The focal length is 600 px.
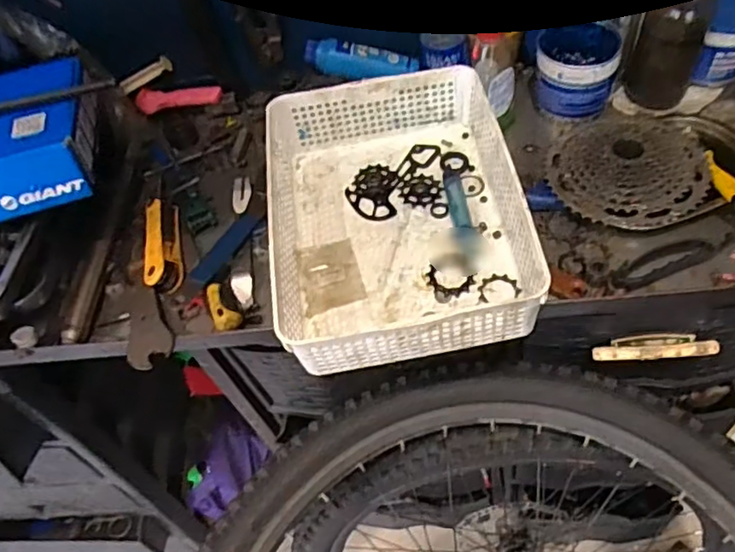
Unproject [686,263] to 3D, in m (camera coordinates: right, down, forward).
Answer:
(0.328, -0.013, 0.594)

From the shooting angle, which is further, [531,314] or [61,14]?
[61,14]

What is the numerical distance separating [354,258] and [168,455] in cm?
75.9

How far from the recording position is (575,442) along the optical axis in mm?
679

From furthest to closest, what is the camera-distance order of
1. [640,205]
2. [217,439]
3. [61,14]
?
[217,439] → [61,14] → [640,205]

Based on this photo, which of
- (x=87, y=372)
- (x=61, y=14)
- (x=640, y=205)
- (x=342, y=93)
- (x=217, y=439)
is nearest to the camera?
(x=640, y=205)

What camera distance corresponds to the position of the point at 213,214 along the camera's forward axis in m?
0.754

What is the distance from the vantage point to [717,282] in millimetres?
597

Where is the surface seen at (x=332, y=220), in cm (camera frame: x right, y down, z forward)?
(-3.9, -6.3, 69.2)

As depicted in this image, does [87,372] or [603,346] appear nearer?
[603,346]

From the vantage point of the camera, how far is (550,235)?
653mm

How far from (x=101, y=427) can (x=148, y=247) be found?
1.401 ft

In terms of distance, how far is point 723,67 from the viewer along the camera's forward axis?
28.51 inches

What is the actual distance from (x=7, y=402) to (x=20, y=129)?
1.303ft

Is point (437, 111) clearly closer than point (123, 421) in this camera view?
Yes

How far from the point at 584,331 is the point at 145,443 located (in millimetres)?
834

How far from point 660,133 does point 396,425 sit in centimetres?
45.7

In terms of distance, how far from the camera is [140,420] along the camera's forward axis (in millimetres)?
1120

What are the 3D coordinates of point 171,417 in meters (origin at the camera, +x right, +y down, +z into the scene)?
(-0.389, 0.282, 1.237)

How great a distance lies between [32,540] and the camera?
1238 millimetres

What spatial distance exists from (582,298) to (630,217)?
10.6 cm

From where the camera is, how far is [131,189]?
788 mm

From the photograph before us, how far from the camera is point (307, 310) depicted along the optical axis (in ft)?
2.064
